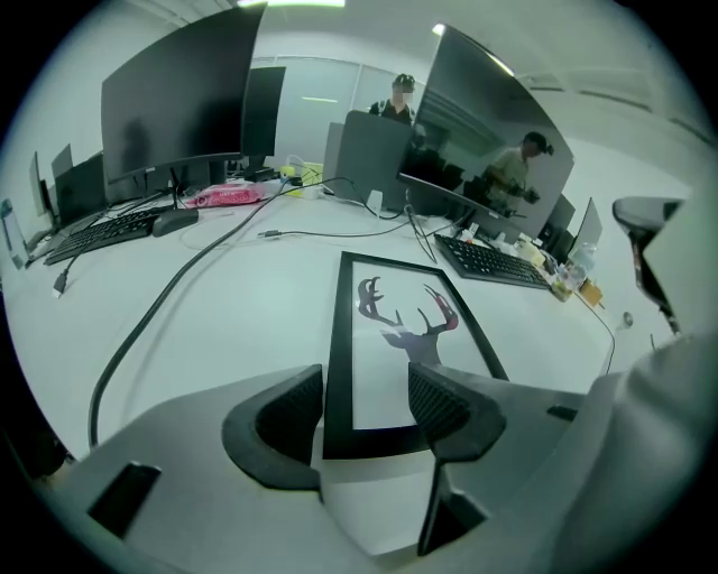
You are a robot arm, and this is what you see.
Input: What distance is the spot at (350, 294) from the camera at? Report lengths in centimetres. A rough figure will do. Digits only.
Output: 16
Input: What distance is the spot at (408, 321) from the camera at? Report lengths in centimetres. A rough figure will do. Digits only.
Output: 14
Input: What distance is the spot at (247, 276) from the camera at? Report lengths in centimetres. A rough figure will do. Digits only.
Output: 16
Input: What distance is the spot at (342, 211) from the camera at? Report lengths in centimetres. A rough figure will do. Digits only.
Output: 40
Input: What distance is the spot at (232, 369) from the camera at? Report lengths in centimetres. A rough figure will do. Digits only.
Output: 9
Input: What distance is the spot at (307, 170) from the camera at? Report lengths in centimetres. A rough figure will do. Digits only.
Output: 58
